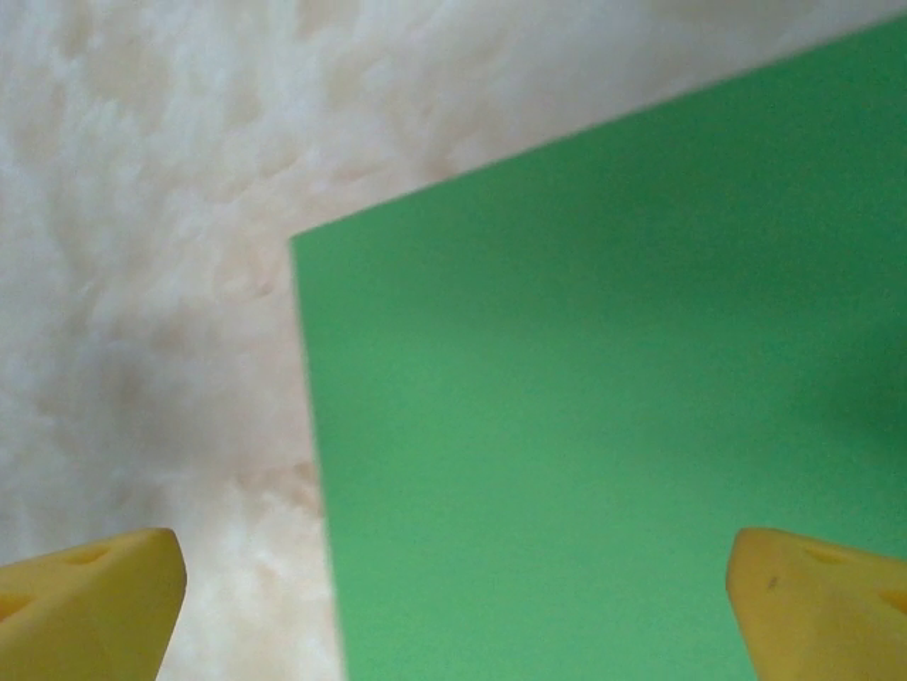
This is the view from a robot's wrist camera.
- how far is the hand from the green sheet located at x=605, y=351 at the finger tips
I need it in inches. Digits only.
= 2.8
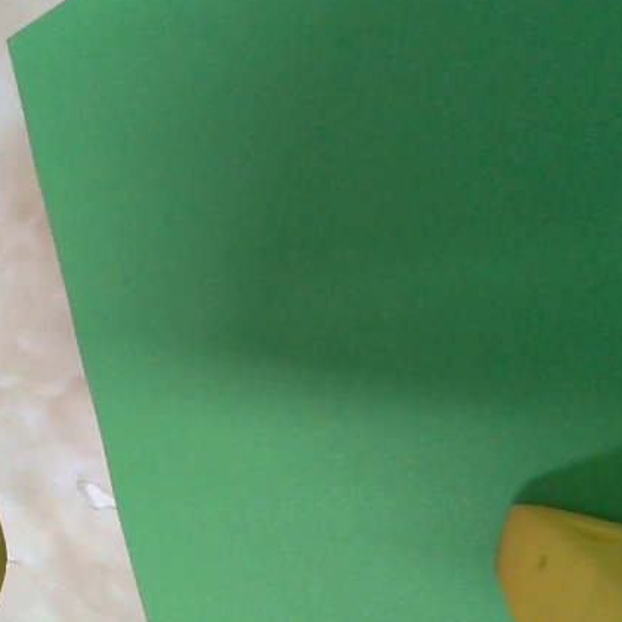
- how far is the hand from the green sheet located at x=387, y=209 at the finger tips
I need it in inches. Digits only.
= 2.2
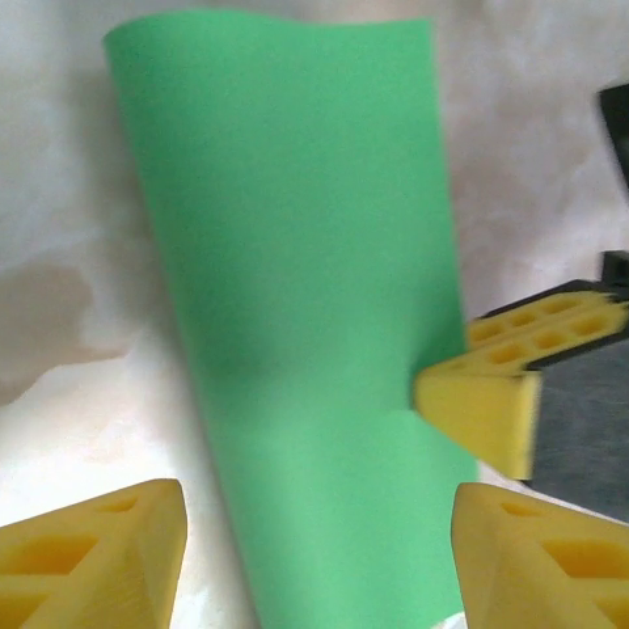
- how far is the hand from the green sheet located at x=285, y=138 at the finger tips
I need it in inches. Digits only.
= 3.3
